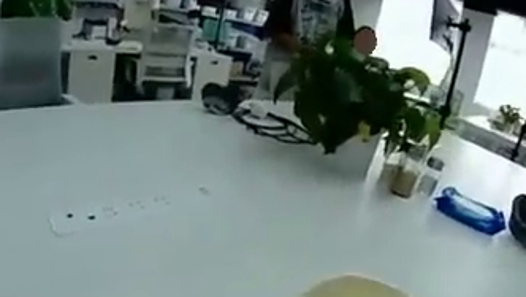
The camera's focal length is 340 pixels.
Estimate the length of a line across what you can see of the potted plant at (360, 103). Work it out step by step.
Real size ≈ 22.3 cm
Endpoints: (339, 150), (381, 59)
Size in the image = √((381 − 339)² + (150 − 59)²) = 100 px
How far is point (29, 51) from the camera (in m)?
1.059
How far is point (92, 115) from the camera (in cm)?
79.5
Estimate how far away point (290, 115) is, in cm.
118.2
